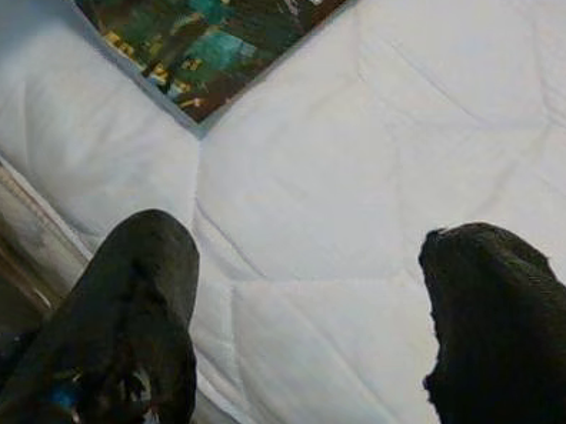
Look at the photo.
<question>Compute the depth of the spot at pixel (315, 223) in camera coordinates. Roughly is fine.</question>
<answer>Its depth is about 0.30 m.</answer>
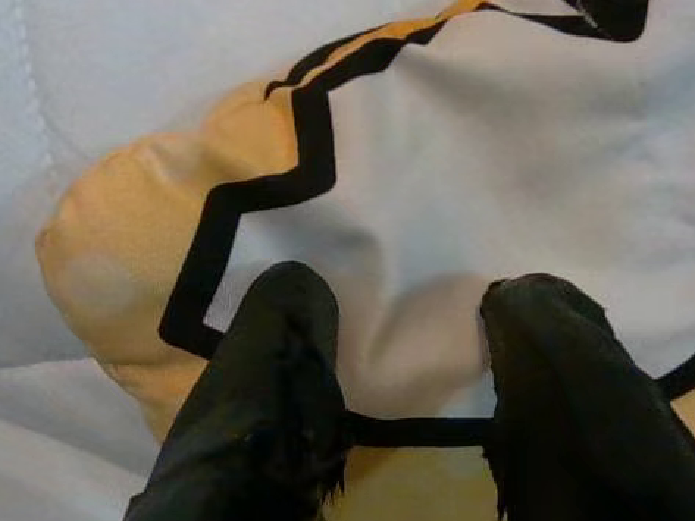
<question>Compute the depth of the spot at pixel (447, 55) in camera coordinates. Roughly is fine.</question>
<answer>Its depth is about 0.11 m.</answer>
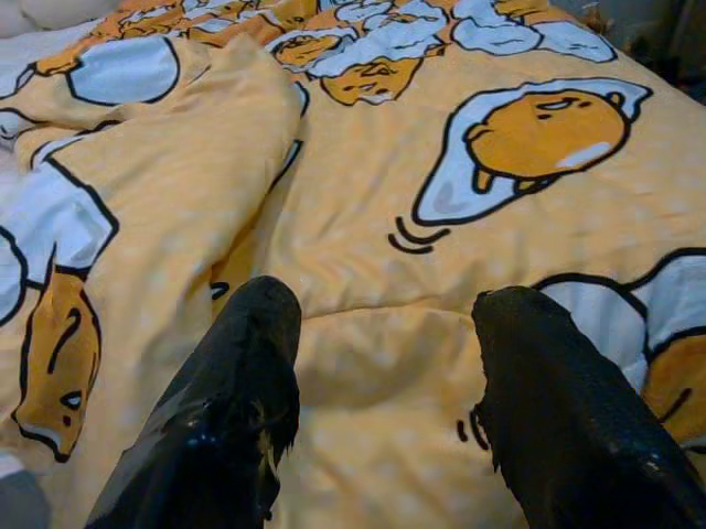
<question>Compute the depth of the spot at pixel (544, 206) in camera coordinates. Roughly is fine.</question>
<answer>Its depth is about 0.32 m.</answer>
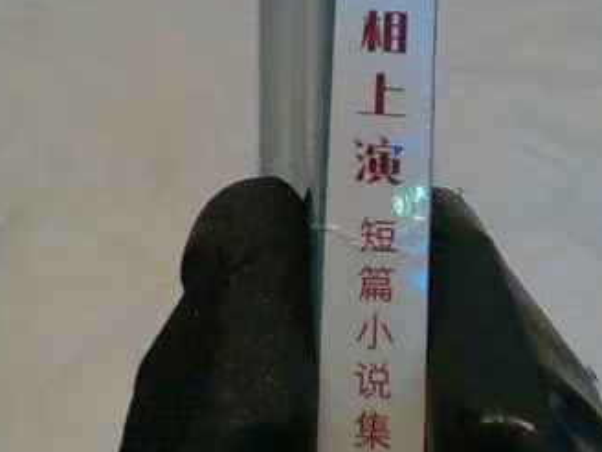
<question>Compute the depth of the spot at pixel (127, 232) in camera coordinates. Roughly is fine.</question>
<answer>Its depth is about 0.44 m.</answer>
